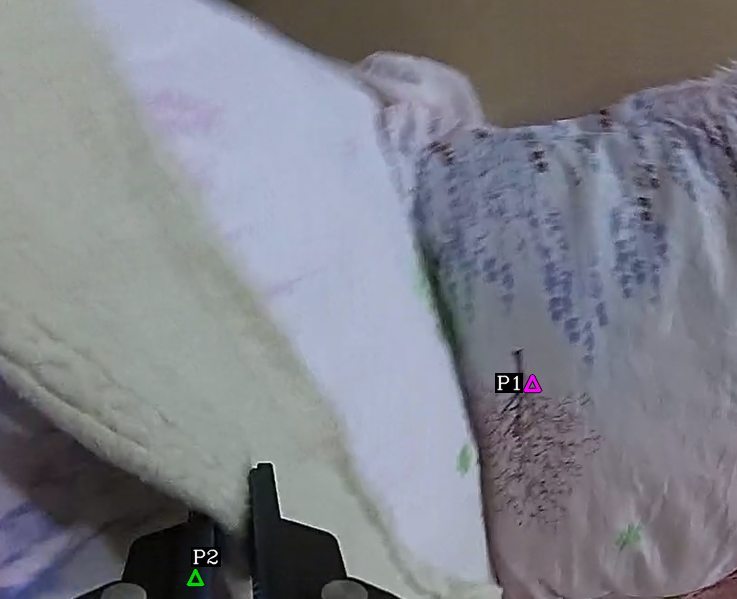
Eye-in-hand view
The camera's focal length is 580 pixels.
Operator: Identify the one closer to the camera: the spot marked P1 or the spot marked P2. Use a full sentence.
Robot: Comparing the spot marked P1 with the spot marked P2, the nearer to the camera is the spot marked P2.
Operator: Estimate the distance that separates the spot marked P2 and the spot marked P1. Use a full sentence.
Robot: Measured in 3D, the distance from the spot marked P2 to the spot marked P1 is 33.3 cm.
